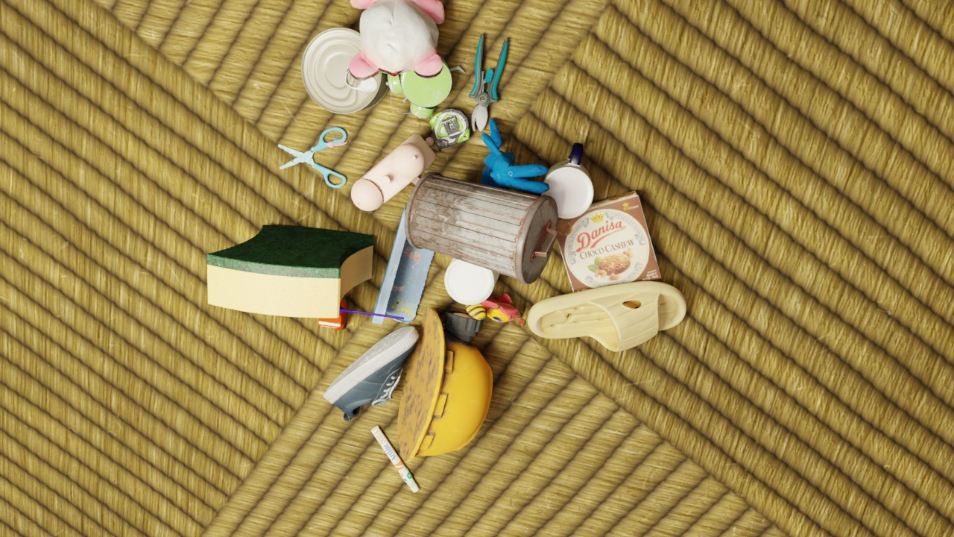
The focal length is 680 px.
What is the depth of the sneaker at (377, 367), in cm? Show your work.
Opposite edges: (331, 403), (417, 330)
True span across the view ≈ 19.8 cm
Span in the image = √((417 - 331)² + (403 - 330)²) = 113 px
Depth = focal length × true span / span in the image = 680 × 19.8 / 113 = 119.2 cm
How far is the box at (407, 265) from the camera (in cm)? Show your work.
Opposite edges: (406, 209), (376, 313)
True span across the view ≈ 18.3 cm
Span in the image = √((406 - 376)² + (313 - 209)²) = 108 px
Depth = focal length × true span / span in the image = 680 × 18.3 / 108 = 115.2 cm
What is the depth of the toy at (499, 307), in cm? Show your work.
Opposite edges: (466, 312), (524, 320)
True span across the view ≈ 9.8 cm
Span in the image = √((524 - 466)² + (320 - 312)²) = 59 px
Depth = focal length × true span / span in the image = 680 × 9.8 / 59 = 112.9 cm
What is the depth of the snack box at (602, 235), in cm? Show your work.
Opposite edges: (594, 203), (617, 284)
True span across the view ≈ 13.7 cm
Span in the image = √((617 - 594)² + (284 - 203)²) = 84 px
Depth = focal length × true span / span in the image = 680 × 13.7 / 84 = 110.9 cm
